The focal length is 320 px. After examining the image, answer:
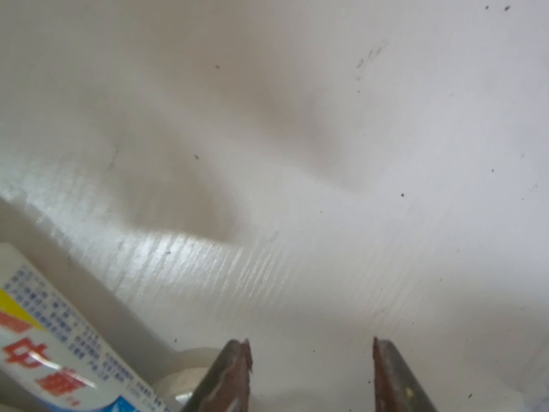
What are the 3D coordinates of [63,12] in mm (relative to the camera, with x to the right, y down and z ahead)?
(-48, -42, 75)

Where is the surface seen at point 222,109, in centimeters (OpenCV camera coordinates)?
(-1.5, -2.7, 9.5)

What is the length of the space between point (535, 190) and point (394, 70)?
0.123m

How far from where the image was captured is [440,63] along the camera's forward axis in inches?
4.23

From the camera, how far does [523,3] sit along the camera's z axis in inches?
4.16

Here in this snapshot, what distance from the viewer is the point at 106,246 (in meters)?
0.107

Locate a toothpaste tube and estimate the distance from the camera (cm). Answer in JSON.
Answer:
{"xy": [54, 346], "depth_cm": 9.6}

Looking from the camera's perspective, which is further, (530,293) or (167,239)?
(530,293)

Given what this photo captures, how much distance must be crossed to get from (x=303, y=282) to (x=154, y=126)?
8.4 cm

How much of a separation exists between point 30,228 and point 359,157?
0.104 metres

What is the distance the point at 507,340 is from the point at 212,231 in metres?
0.254

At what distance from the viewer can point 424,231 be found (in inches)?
5.76

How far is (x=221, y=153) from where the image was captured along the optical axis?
10.2cm

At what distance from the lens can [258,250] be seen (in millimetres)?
124

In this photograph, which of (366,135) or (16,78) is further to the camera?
(366,135)

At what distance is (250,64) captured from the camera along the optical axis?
0.091 metres

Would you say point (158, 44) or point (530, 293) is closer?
point (158, 44)

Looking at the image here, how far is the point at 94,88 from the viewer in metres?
0.084
